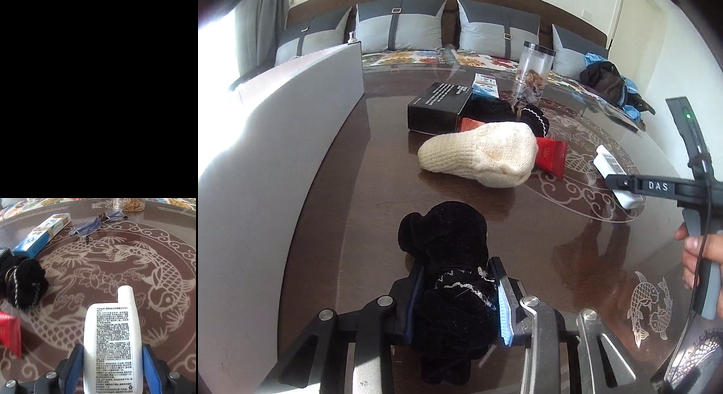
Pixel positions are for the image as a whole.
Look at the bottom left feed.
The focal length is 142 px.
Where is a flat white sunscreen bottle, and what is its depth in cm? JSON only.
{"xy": [112, 348], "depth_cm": 11.1}
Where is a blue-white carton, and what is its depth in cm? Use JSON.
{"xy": [44, 234], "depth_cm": 19.9}
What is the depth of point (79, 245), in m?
0.21
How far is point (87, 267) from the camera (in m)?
0.18
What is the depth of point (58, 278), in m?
0.17
